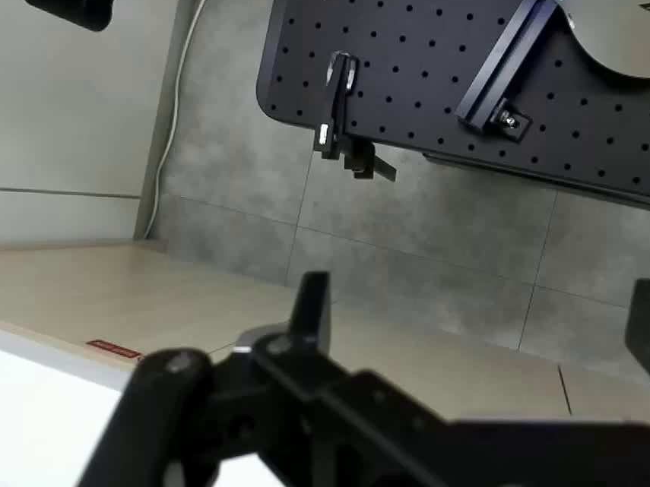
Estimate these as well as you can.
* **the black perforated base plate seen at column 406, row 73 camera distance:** 54 centimeters.
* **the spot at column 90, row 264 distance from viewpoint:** 115 centimeters.
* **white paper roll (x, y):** White paper roll not found.
